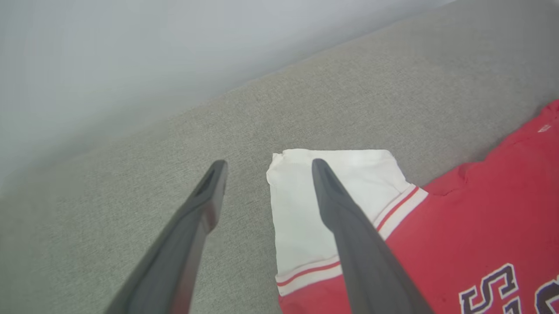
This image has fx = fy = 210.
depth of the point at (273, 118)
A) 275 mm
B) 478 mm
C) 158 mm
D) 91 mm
A) 275 mm
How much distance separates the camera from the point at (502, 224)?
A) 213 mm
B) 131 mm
A) 213 mm
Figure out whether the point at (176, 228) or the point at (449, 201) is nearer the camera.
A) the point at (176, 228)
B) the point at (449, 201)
A) the point at (176, 228)
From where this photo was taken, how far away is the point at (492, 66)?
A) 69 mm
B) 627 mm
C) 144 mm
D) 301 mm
D) 301 mm
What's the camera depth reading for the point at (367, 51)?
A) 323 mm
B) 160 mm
A) 323 mm
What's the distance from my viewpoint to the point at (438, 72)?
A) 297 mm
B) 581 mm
A) 297 mm
